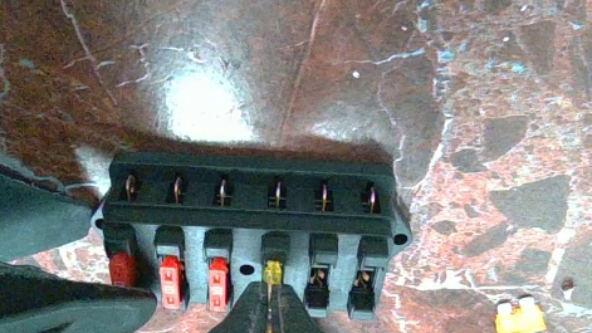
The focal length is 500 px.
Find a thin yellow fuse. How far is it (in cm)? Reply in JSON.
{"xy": [523, 321], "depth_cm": 20.4}
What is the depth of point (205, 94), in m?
0.150
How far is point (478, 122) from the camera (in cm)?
15.2
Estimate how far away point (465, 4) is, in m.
0.131
